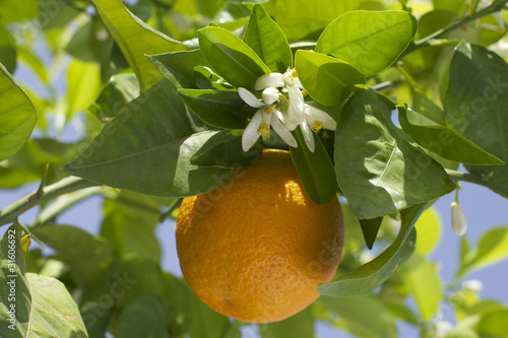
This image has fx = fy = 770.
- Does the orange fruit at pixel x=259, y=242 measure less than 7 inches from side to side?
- Yep.
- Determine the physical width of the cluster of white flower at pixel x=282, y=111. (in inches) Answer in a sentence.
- The real width of the cluster of white flower at pixel x=282, y=111 is roughly 1.7 inches.
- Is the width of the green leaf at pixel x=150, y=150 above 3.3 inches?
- Nope.
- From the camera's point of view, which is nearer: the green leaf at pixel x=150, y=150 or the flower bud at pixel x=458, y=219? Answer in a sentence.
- Between the green leaf at pixel x=150, y=150 and the flower bud at pixel x=458, y=219, the lens is nearest to the green leaf.
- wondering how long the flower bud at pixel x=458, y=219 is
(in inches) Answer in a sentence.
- From one end to the other, the flower bud at pixel x=458, y=219 is roughly 0.6 inches.
